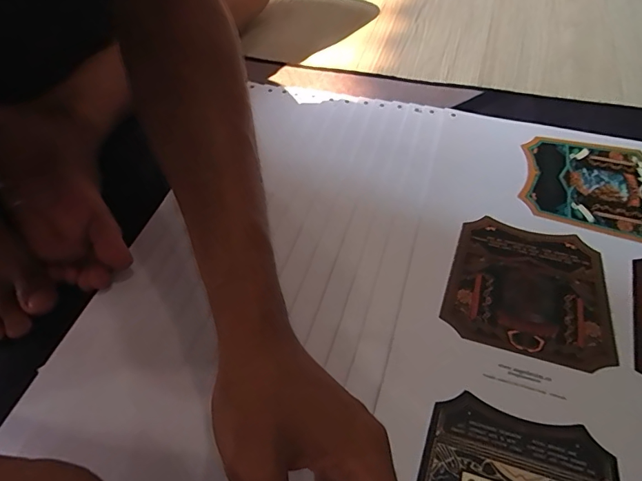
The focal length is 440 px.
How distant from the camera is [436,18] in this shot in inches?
26.25

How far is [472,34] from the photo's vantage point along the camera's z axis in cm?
63.5

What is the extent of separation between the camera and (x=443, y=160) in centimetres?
45.7

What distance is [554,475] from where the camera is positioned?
0.908 feet

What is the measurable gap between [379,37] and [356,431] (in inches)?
22.84

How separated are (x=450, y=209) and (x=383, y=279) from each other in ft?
0.344

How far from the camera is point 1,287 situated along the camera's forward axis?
35.4 cm

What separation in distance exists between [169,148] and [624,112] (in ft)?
1.621

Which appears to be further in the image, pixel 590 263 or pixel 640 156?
pixel 640 156

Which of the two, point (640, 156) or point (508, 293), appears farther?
point (640, 156)

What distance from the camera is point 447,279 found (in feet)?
1.192

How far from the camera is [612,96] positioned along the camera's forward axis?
51.6cm

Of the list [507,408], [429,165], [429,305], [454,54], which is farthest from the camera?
[454,54]

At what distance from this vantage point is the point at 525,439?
0.953 feet

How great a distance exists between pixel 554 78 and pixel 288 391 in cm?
53.0

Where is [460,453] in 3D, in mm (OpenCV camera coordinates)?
(89, 137, 285)

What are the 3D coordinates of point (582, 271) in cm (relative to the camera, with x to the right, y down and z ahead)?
(21.5, 2.6, 36.8)

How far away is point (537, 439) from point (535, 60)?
0.489m

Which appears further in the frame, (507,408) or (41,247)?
(41,247)

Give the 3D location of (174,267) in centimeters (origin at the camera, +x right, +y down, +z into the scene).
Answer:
(-12.7, 2.3, 38.1)

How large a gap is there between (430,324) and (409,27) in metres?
0.488

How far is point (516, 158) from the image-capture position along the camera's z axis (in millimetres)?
457

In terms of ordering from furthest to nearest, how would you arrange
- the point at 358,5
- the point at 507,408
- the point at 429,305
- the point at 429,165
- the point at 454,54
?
the point at 358,5, the point at 454,54, the point at 429,165, the point at 429,305, the point at 507,408
